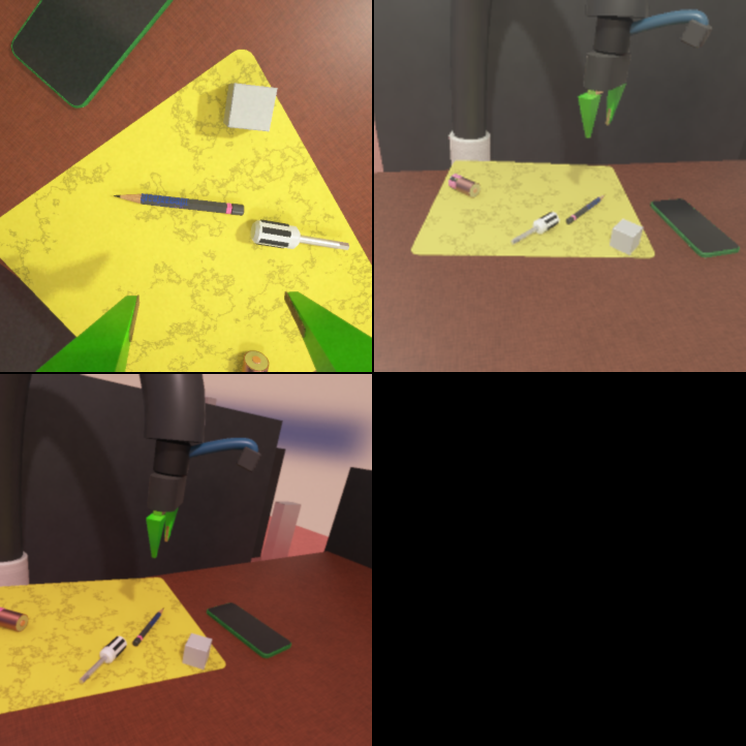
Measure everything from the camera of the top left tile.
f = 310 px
- How far to the side of the end effector does the screwdriver located at (287, 237) lie?
(A) 7.7 centimetres to the left (B) 7.7 centimetres to the right
- B
- How far to the side of the end effector does the phone located at (82, 41) lie?
(A) 8.9 centimetres to the left (B) 8.9 centimetres to the right
- A
- How far to the side of the end effector does the pencil located at (185, 203) lie?
- 1.2 centimetres to the left
- How far to the side of the end effector does the block located at (249, 106) lie?
(A) 3.5 centimetres to the left (B) 3.5 centimetres to the right
- B
- What forward distance along the gripper's axis separates the fingertips from the screwdriver located at (287, 237)?
(A) 39.6 centimetres (B) 6.8 centimetres (C) 22.0 centimetres (D) 12.3 centimetres
- D
